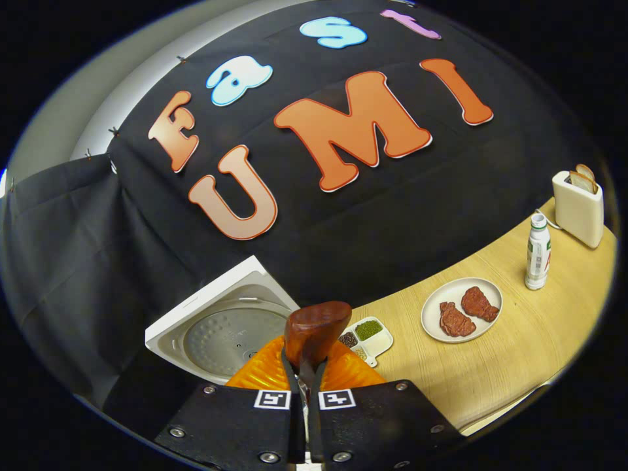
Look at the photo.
The spoon at pixel (x=316, y=331) appears at a camera distance of 8.3 cm.
The surface at (x=366, y=186) appears at a camera distance of 52.3 cm.
The surface at (x=176, y=231) appears at a camera distance of 66.5 cm.
The surface at (x=451, y=107) appears at a camera distance of 37.5 cm.
The surface at (x=380, y=118) appears at a camera distance of 43.5 cm.
The surface at (x=226, y=230) appears at a camera distance of 63.3 cm.
Measured from the camera, the surface at (x=331, y=136) is 47.4 cm away.
